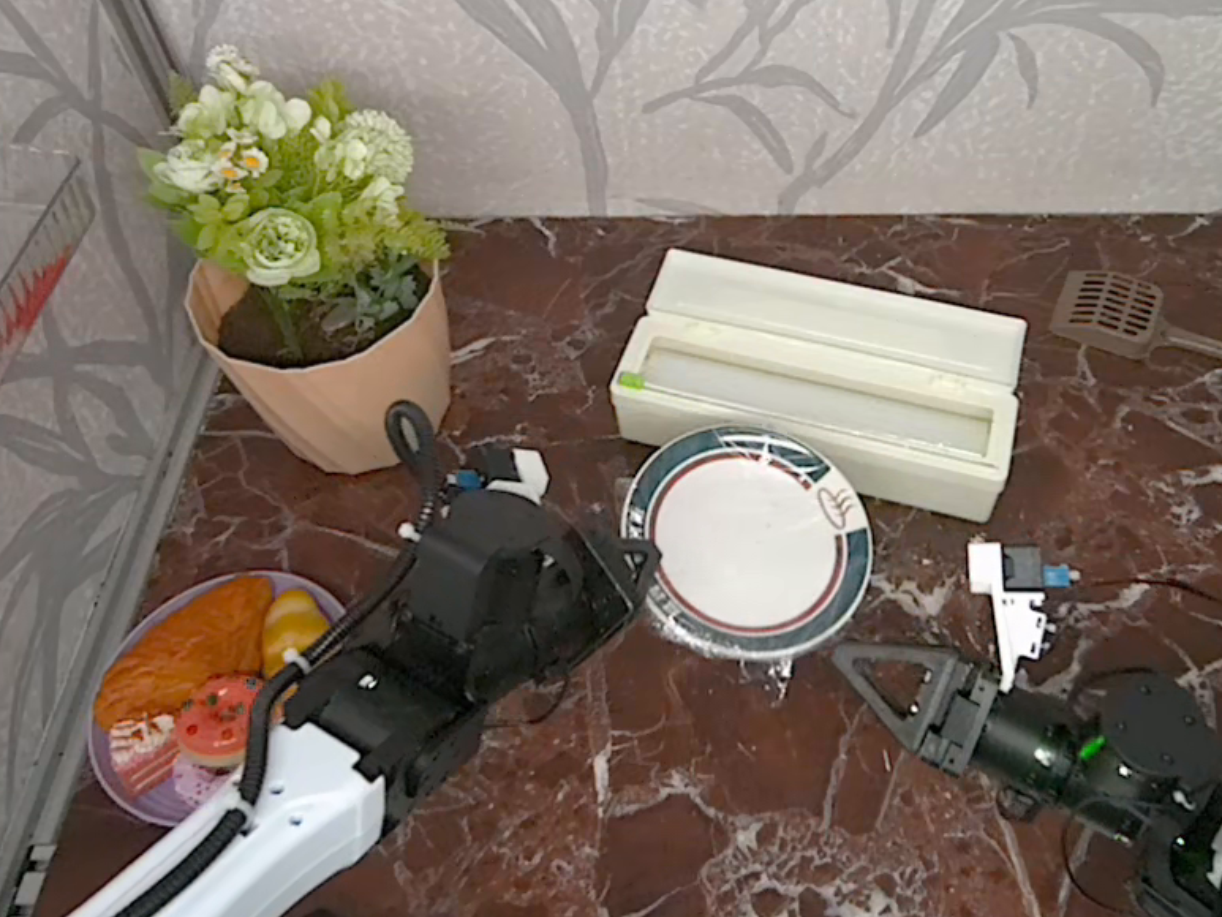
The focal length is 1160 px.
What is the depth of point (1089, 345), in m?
1.131
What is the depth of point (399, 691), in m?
0.593
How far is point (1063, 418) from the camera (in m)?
1.082
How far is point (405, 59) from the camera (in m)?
1.120
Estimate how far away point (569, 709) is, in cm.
90.1
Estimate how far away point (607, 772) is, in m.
0.874
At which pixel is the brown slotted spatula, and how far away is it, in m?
(1115, 310), 1.127 m
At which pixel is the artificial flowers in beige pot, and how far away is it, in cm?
(315, 288), 92.8 cm
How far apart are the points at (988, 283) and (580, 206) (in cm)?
44.7
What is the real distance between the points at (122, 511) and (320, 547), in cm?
21.3
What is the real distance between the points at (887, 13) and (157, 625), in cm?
81.1
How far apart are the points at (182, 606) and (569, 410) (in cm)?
35.6
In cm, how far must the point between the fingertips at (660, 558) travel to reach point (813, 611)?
11.3
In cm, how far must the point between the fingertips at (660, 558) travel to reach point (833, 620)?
12.8
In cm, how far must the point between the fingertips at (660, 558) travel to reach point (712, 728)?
17.2
